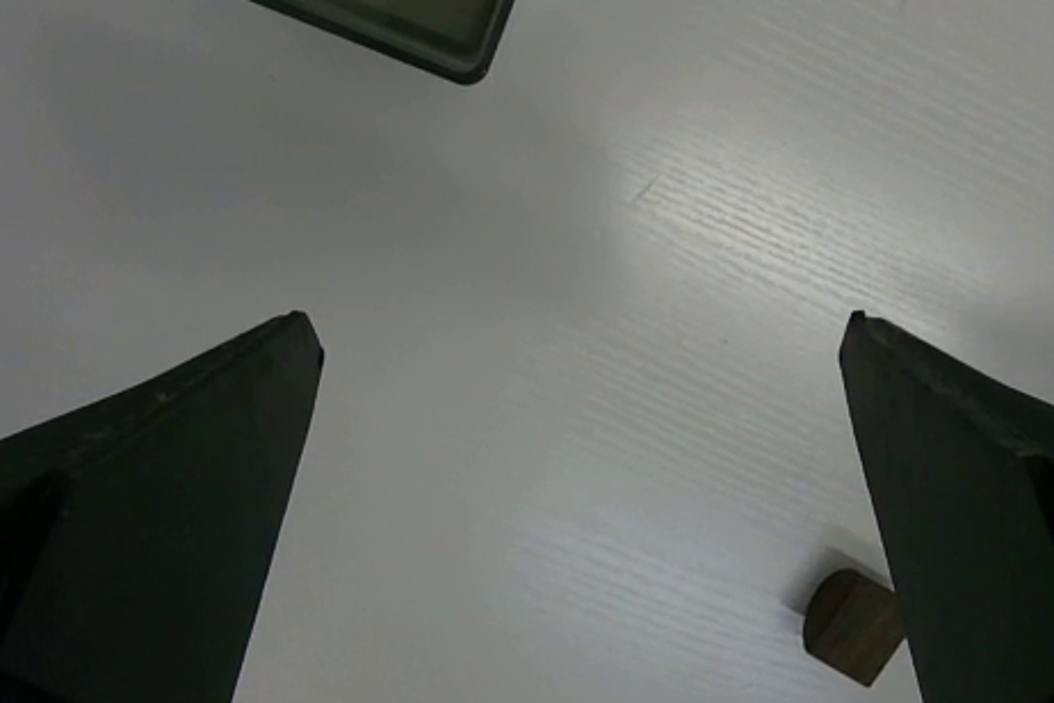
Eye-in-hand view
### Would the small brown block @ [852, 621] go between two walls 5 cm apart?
yes

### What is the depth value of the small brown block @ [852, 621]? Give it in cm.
31.8

